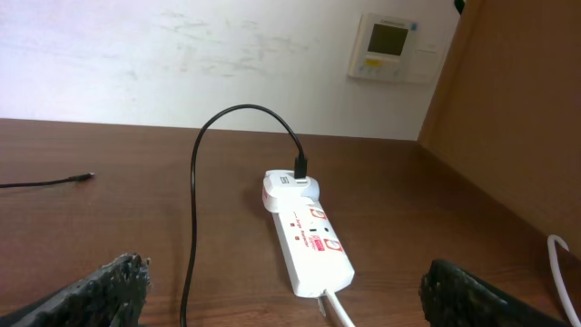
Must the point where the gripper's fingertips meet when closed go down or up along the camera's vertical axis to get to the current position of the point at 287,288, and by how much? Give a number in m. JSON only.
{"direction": "down", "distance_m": 0.093}

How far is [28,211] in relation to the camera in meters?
0.33

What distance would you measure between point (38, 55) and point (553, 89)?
844 millimetres

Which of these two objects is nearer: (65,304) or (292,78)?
(65,304)

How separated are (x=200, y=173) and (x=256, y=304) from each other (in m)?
0.24

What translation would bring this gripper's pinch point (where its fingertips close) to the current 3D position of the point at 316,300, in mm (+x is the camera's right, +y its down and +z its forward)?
(29, 103, 199)

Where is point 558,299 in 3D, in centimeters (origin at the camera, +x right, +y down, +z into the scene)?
(32.6, 16.4, 35.3)

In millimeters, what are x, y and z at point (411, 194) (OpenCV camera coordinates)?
(218, 56, 517)

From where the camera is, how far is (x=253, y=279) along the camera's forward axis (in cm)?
30.4

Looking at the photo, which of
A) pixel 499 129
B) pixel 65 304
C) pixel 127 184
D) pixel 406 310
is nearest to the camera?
pixel 65 304

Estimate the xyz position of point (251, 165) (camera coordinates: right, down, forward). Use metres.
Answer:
(-0.064, 0.005, 0.512)

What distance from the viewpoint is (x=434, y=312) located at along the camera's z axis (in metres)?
0.09

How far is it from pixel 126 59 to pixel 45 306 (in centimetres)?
55.1

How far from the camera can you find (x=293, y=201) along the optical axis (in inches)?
14.34

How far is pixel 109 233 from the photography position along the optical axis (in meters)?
0.33

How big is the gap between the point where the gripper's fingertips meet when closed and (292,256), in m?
0.22

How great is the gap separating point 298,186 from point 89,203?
25.9 centimetres

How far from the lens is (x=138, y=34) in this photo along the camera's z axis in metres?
0.50

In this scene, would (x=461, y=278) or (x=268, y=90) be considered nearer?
(x=461, y=278)

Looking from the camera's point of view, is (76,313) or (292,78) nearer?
(76,313)

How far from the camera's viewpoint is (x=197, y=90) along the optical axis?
57.0cm

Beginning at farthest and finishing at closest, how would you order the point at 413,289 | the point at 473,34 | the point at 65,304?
the point at 473,34
the point at 413,289
the point at 65,304

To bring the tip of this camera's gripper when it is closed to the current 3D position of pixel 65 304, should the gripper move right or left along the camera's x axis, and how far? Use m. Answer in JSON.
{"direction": "left", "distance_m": 0.047}

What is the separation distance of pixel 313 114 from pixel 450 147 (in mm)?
323

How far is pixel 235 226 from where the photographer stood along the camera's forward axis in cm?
36.9

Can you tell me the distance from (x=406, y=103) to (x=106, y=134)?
25.33 inches

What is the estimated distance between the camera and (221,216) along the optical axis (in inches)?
15.05
